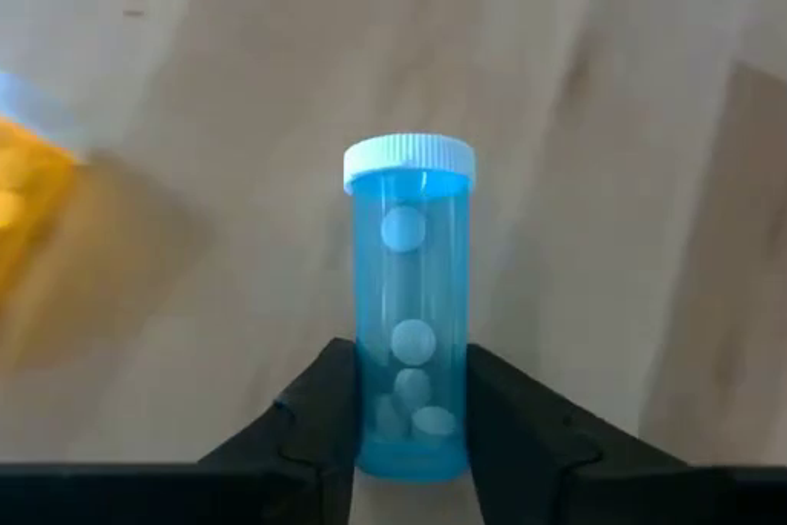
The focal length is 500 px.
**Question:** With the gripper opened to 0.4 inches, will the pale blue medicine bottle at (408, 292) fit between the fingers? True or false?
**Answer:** False

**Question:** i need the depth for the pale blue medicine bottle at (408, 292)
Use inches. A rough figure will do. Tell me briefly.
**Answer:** Somewhere near 3 inches.

